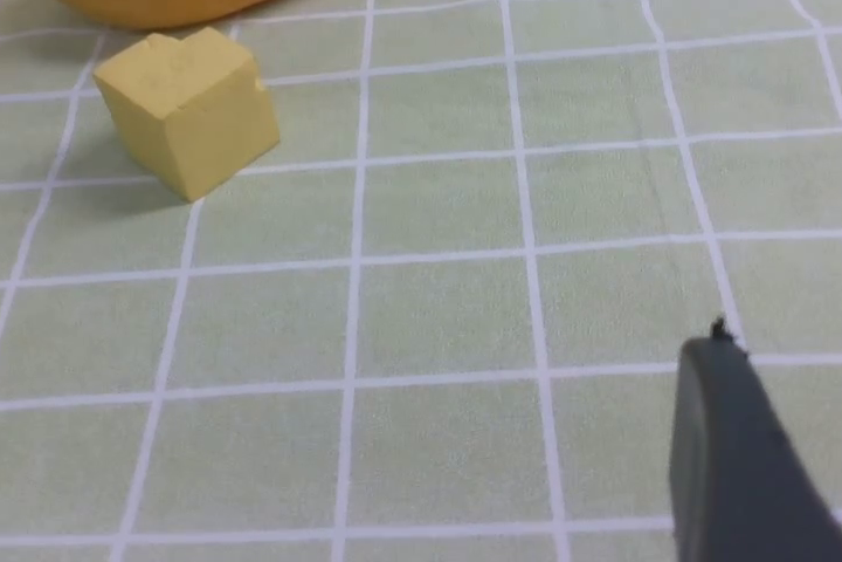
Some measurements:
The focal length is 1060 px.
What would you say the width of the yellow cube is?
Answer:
4.9 centimetres
